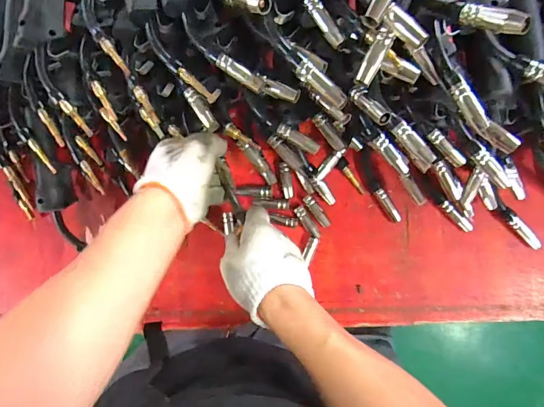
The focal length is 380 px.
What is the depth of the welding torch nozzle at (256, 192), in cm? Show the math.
Edge pixels: (235, 191), (272, 191)
True size ≈ 5.5 cm
Apparent size = 272 − 235 = 37 px
Distance from the camera = focal length × true size / apparent size = 380 × 5.5 / 37 = 56.5 cm
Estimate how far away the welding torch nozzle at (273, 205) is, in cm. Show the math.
Edge pixels: (252, 204), (289, 205)
True size ≈ 5.5 cm
Apparent size = √((289 − 252)² + (205 − 204)²) = 37 px
Distance from the camera = focal length × true size / apparent size = 380 × 5.5 / 37 = 56.5 cm
